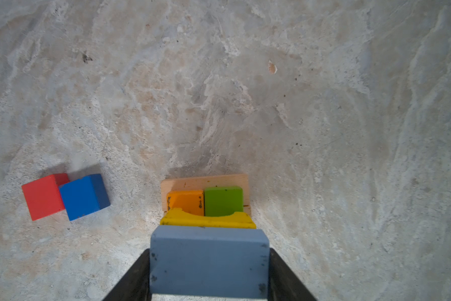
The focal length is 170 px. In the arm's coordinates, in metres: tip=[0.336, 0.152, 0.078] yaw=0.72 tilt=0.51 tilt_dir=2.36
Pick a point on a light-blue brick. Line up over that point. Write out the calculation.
Light-blue brick: pixel (209, 262)
Where the gripper would land: (206, 259)
Offset right in the picture ≈ 0.002 m
Offset up in the picture ≈ 0.004 m
Picture right, in the arm's axes = (cos(yaw), sin(yaw)) = (cos(0.72), sin(0.72)) = (0.752, 0.659)
Picture up, in the arm's axes = (-sin(yaw), cos(yaw)) = (-0.659, 0.752)
Move = offset right × picture right + offset up × picture up = 0.002 × (0.752, 0.659) + 0.004 × (-0.659, 0.752) = (-0.001, 0.004) m
New position = tip + move = (0.336, 0.152) + (-0.001, 0.004) = (0.335, 0.156) m
Distance to move = √((-0.001)² + 0.004²) = 0.004 m
Lined up before moving (within 0.02 m)? 0.004 < 0.02, so yes
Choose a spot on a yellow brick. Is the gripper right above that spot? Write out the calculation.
Yellow brick: pixel (208, 221)
Where the gripper would land: (206, 259)
Offset right in the picture ≈ 0.001 m
Offset up in the picture ≈ 0.016 m
Picture right, in the arm's axes = (cos(yaw), sin(yaw)) = (cos(0.72), sin(0.72)) = (0.752, 0.659)
Picture up, in the arm's axes = (-sin(yaw), cos(yaw)) = (-0.659, 0.752)
Move = offset right × picture right + offset up × picture up = 0.001 × (0.752, 0.659) + 0.016 × (-0.659, 0.752) = (-0.010, 0.013) m
New position = tip + move = (0.336, 0.152) + (-0.010, 0.013) = (0.326, 0.165) m
Distance to move = √((-0.010)² + 0.013²) = 0.016 m
Lined up (within 0.02 m)? 0.016 < 0.02, so yes
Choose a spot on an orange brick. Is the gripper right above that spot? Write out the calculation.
Orange brick: pixel (184, 202)
Where the gripper would land: (206, 259)
Offset right in the picture ≈ -0.018 m
Offset up in the picture ≈ 0.022 m
Picture right, in the arm's axes = (cos(yaw), sin(yaw)) = (cos(0.72), sin(0.72)) = (0.752, 0.659)
Picture up, in the arm's axes = (-sin(yaw), cos(yaw)) = (-0.659, 0.752)
Move = offset right × picture right + offset up × picture up = -0.018 × (0.752, 0.659) + 0.022 × (-0.659, 0.752) = (-0.028, 0.005) m
New position = tip + move = (0.336, 0.152) + (-0.028, 0.005) = (0.308, 0.157) m
Distance to move = √((-0.028)² + 0.005²) = 0.028 m
Lined up (within 0.02 m)? 0.028 ≥ 0.02, so no
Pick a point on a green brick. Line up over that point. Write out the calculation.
Green brick: pixel (223, 201)
Where the gripper would land: (206, 259)
Offset right in the picture ≈ 0.012 m
Offset up in the picture ≈ 0.024 m
Picture right, in the arm's axes = (cos(yaw), sin(yaw)) = (cos(0.72), sin(0.72)) = (0.752, 0.659)
Picture up, in the arm's axes = (-sin(yaw), cos(yaw)) = (-0.659, 0.752)
Move = offset right × picture right + offset up × picture up = 0.012 × (0.752, 0.659) + 0.024 × (-0.659, 0.752) = (-0.007, 0.026) m
New position = tip + move = (0.336, 0.152) + (-0.007, 0.026) = (0.329, 0.178) m
Distance to move = √((-0.007)² + 0.026²) = 0.027 m
Lined up before moving (within 0.02 m)? 0.027 ≥ 0.02, so no
